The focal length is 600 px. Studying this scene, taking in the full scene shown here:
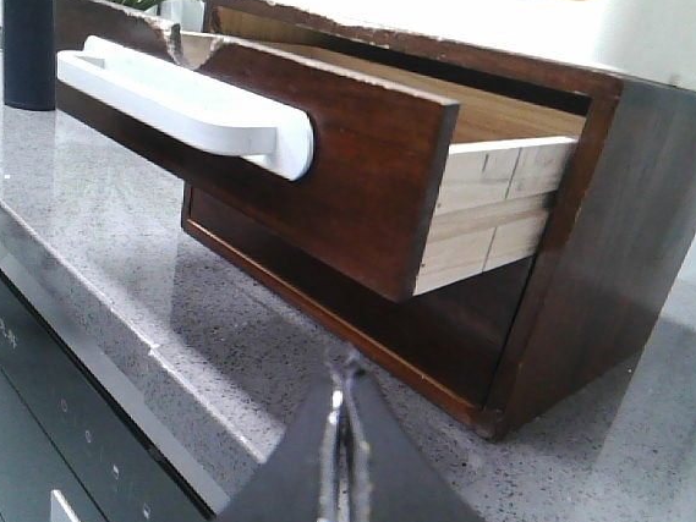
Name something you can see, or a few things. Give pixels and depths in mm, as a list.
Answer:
- drawer (352,181): 238 mm
- dark bottle (28,39): 792 mm

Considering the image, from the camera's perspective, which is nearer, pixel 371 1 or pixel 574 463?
pixel 574 463

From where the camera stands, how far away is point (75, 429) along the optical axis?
19.10 inches

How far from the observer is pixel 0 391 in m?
0.628

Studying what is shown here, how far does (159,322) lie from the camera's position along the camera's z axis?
1.309ft

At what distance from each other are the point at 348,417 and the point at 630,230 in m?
0.318

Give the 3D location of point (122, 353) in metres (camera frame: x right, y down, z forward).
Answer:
(-0.148, 0.061, 0.396)

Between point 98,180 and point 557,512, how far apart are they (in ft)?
1.779

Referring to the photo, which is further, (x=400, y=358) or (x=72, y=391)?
(x=72, y=391)

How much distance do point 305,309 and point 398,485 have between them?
367mm

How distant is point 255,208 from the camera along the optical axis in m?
0.286

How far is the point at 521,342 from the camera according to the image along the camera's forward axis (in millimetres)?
320

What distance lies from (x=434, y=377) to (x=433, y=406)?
0.019m

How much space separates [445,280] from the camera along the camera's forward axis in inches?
10.08

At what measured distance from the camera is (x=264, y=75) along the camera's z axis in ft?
0.867

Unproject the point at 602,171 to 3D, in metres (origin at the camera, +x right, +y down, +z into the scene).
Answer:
(0.125, -0.044, 0.296)

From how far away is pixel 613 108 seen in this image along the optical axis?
0.278m

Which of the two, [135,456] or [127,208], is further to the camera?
[127,208]
